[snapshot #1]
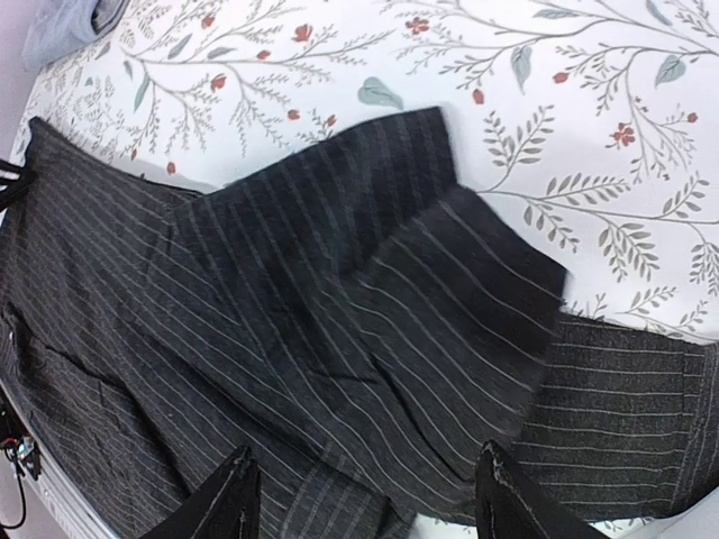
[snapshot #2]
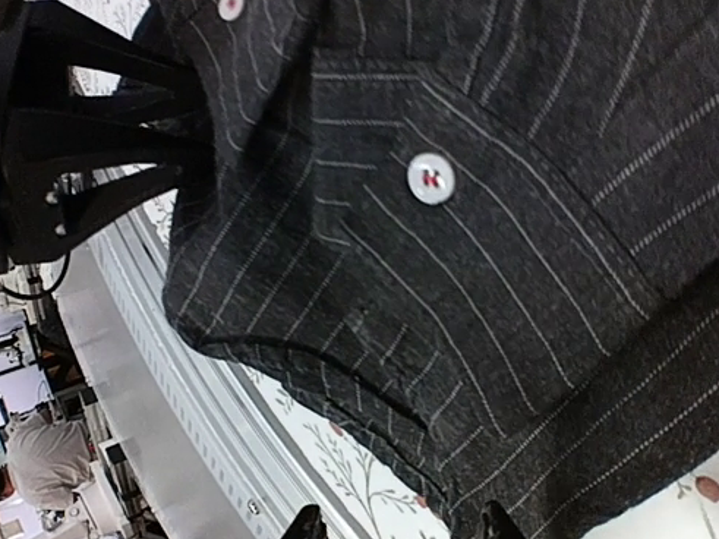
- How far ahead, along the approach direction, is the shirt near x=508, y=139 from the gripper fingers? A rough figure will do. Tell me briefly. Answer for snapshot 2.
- Roughly 3cm ahead of the tips.
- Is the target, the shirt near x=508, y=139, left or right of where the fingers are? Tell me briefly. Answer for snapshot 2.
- My answer: right.
